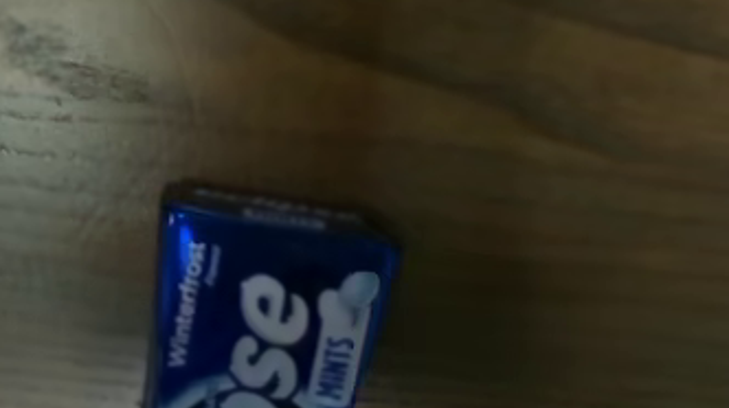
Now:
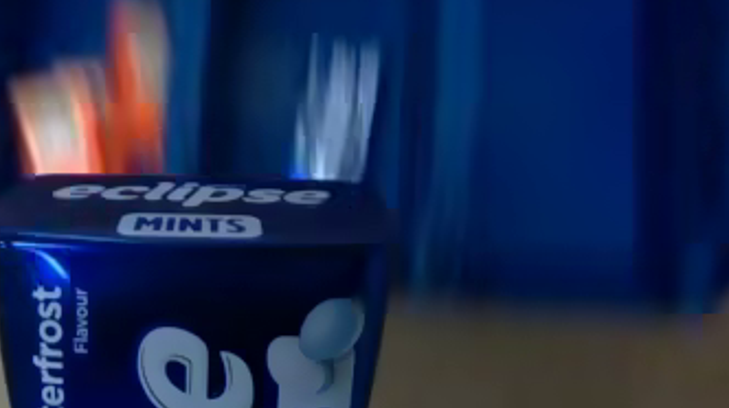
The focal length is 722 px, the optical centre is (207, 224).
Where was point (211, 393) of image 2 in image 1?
moved
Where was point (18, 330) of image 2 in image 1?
on the gripper
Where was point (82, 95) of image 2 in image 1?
out of view
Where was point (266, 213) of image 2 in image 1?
on the gripper
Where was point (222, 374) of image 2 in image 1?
moved
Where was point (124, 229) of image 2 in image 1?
moved
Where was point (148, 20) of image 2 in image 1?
out of view
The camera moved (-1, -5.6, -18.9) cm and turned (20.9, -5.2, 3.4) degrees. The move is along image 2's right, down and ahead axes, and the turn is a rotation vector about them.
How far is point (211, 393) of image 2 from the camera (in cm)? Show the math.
Same point in image 1: it moved, so can't triangulate
Depth ≈ 6.2 cm
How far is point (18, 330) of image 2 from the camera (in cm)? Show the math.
Same point in image 1: it moves with the camera, so can't triangulate
Depth ≈ 6.1 cm
